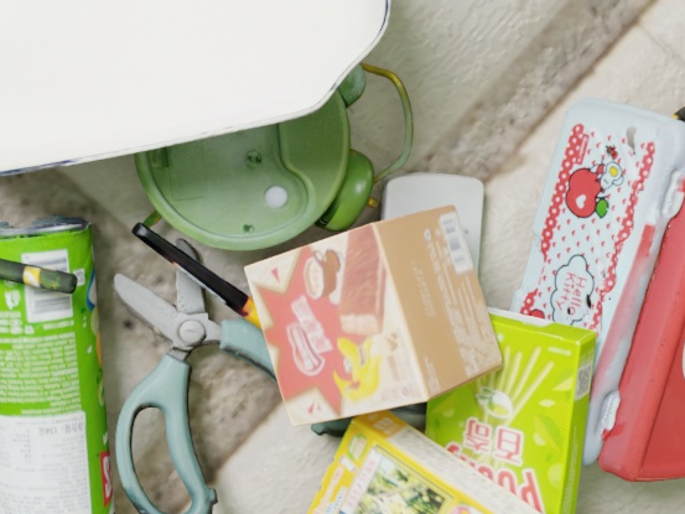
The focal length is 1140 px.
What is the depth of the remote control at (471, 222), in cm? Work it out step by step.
Opposite edges: (425, 173), (425, 422)
Actual size across the line of sight ≈ 14.6 cm
Apparent size = 422 - 173 = 249 px
Distance from the camera = focal length * actual size / apparent size = 1140 * 14.6 / 249 = 66.8 cm
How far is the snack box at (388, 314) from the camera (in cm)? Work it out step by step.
Opposite edges: (268, 349), (481, 285)
Actual size across the line of sight ≈ 11.9 cm
Apparent size = sqrt((481 - 268)^2 + (349 - 285)^2) = 222 px
Distance from the camera = focal length * actual size / apparent size = 1140 * 11.9 / 222 = 61.1 cm
